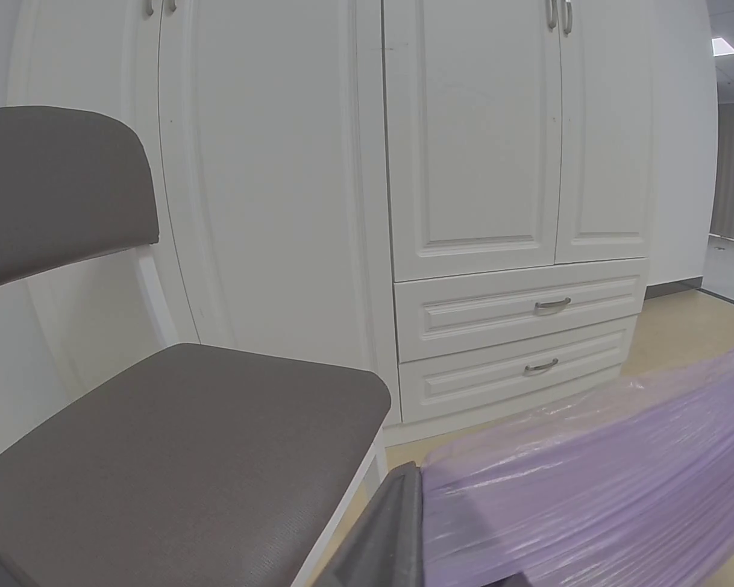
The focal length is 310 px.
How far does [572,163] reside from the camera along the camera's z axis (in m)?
0.588

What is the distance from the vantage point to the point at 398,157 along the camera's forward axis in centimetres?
54.6

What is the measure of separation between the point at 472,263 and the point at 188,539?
2.046ft

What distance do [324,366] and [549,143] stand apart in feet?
2.103

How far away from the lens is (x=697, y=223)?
4.450ft

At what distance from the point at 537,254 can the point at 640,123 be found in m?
0.492

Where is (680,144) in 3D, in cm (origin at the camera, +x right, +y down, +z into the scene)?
(180.4, -93.8, 117.2)

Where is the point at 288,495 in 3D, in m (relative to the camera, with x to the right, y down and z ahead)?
(-0.057, 0.134, 0.185)

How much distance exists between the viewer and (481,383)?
735 mm

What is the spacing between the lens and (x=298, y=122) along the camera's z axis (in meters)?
0.505

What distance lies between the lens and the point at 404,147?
0.542 m

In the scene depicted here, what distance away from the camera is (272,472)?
208mm

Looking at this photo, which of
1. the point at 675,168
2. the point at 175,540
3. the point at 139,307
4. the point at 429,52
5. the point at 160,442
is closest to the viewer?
the point at 175,540

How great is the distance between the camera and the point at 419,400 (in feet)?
2.359

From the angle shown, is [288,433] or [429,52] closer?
[288,433]

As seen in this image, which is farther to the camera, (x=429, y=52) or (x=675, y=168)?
(x=675, y=168)

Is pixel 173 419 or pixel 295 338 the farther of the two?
pixel 295 338

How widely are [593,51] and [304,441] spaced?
37.10 inches

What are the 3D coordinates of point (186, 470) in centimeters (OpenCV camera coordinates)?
(-14.7, 13.5, 21.1)

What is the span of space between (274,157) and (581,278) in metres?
0.745

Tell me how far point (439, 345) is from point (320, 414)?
45.2 cm

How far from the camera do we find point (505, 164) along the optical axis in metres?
0.575

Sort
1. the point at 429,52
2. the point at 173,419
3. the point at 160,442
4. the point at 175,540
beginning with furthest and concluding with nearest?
the point at 429,52, the point at 173,419, the point at 160,442, the point at 175,540
